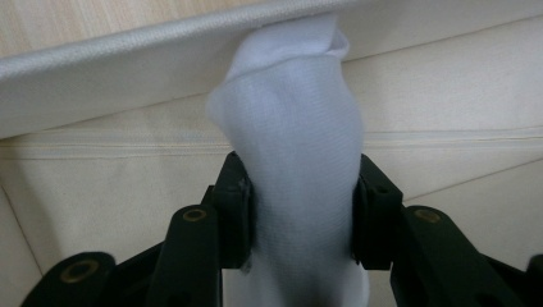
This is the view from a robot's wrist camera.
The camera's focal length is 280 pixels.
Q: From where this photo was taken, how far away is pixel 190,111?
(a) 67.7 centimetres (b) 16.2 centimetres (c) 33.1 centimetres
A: (b)
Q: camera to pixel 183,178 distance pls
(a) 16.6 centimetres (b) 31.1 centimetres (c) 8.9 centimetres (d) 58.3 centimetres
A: (a)
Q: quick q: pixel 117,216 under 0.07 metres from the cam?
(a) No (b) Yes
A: (a)
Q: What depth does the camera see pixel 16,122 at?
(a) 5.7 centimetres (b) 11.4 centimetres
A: (b)
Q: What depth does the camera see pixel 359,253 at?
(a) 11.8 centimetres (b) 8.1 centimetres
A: (b)
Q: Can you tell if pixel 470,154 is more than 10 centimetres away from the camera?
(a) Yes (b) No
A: (a)
